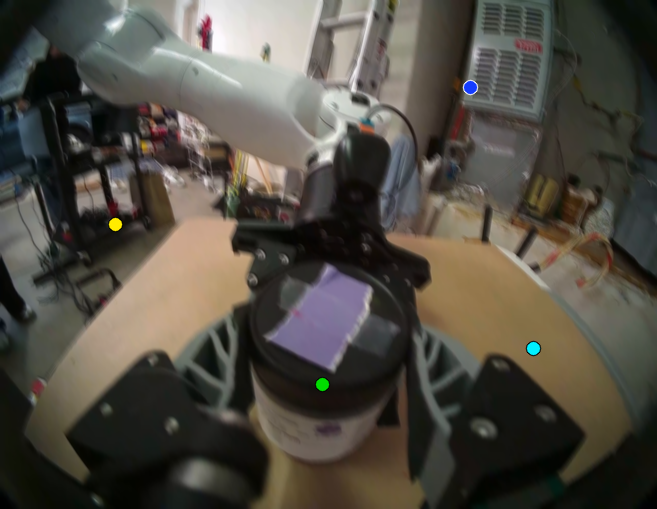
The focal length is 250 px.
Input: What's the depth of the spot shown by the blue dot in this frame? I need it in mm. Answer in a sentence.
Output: The z-distance from the camera to the spot shown by the blue dot is 993 mm.
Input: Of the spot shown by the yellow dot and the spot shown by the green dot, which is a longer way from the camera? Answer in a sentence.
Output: Between the spot shown by the yellow dot and the spot shown by the green dot, the object deeper in the scene is the spot shown by the yellow dot.
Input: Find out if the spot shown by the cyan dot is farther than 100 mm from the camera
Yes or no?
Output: yes
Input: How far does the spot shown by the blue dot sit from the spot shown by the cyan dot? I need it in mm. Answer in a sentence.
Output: distance from the spot shown by the cyan dot to the spot shown by the blue dot is roughly 1234 mm
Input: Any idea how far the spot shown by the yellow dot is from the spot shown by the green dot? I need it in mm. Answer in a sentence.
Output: In the real scene, the spot shown by the yellow dot and the spot shown by the green dot are separated by 2039 mm, point to point.
